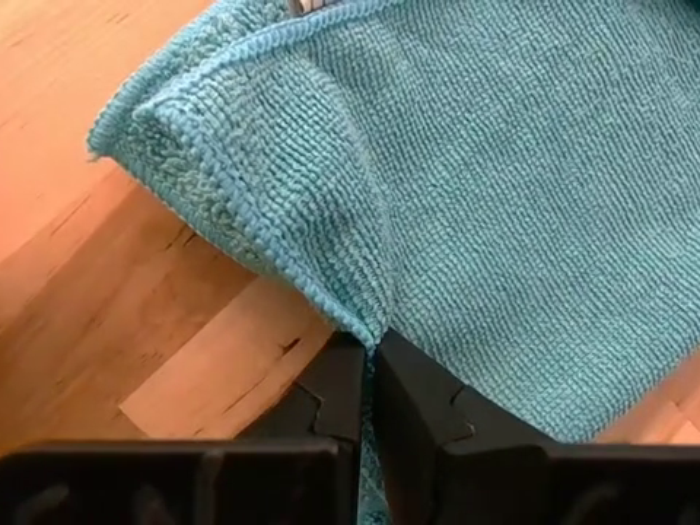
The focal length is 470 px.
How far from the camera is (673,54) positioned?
14.8 cm

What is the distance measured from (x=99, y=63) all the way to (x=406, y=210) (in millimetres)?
86

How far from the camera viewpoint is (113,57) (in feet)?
0.383

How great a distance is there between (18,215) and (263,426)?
0.089 meters

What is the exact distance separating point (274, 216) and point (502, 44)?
0.085 m

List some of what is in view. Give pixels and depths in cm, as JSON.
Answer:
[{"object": "small ridge", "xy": [283, 174], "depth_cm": 10.2}]

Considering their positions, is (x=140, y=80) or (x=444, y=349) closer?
(x=140, y=80)

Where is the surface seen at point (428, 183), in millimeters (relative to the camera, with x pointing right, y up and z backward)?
(21, 21, -126)

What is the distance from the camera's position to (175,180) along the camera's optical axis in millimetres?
98

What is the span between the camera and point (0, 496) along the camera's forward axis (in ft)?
0.110

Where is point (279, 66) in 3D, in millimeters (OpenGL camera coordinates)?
(-16, 44, -107)

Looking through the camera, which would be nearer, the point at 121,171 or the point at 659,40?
the point at 121,171

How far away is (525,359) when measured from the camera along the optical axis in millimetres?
129

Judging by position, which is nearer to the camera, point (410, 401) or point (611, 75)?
point (410, 401)

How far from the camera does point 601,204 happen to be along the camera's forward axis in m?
0.139

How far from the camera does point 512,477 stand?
4.1 cm

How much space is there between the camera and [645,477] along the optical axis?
0.036 m

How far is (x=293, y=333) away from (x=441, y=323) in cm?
3.8
